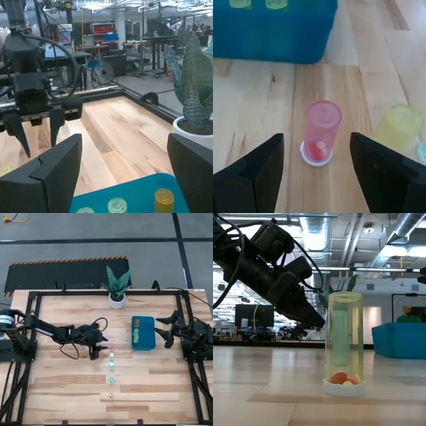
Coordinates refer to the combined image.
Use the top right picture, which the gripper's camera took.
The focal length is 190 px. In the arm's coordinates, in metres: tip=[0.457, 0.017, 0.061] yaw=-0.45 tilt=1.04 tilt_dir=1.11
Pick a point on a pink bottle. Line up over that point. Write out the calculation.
Pink bottle: at (319, 137)
Spot straight below the gripper: (313, 180)
Offset right in the picture ≈ 0.002 m
Offset up in the picture ≈ 0.013 m
Picture right, in the arm's axes = (cos(yaw), sin(yaw)) = (cos(-0.45), sin(-0.45)) = (0.900, -0.435)
Picture up, in the arm's axes = (-sin(yaw), cos(yaw)) = (0.435, 0.900)
Move = offset right * picture right + offset up * picture up = 0.002 * (0.900, -0.435) + 0.013 * (0.435, 0.900) = (0.007, 0.011) m
Goal = tip + move = (0.457, 0.017) + (0.007, 0.011) = (0.464, 0.028) m
Length of the move = sqrt(0.007^2 + 0.011^2) = 0.013 m
Lined up before moving (within 0.02 m)? 0.013 < 0.02, so yes
